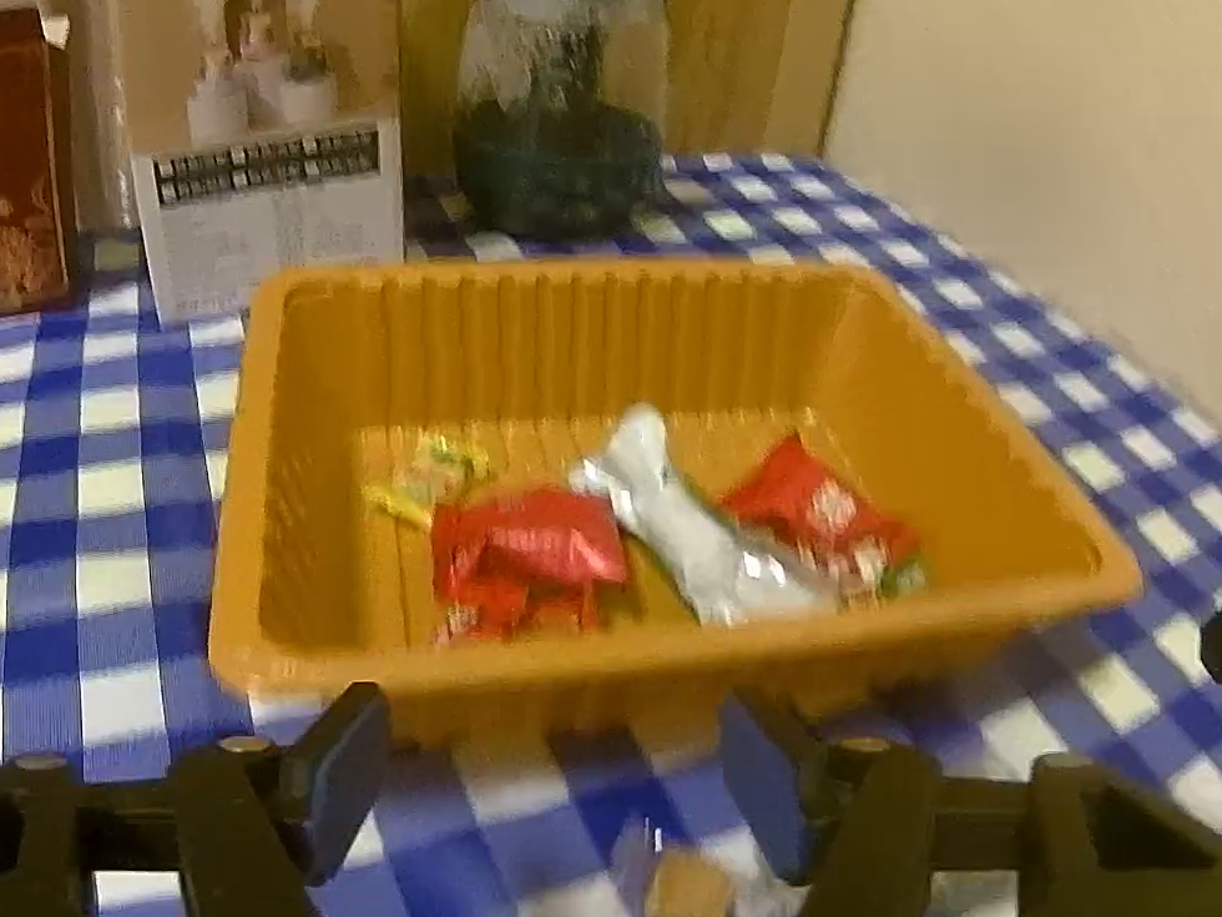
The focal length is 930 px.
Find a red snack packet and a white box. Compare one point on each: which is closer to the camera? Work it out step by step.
Red snack packet: pixel (518, 562), depth ≈ 29.9 cm
White box: pixel (261, 134), depth ≈ 40.4 cm
Depths: 29.9 < 40.4
Closer to the camera: red snack packet
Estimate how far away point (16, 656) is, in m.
0.270
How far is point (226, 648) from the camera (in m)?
0.206
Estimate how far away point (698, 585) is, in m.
0.309
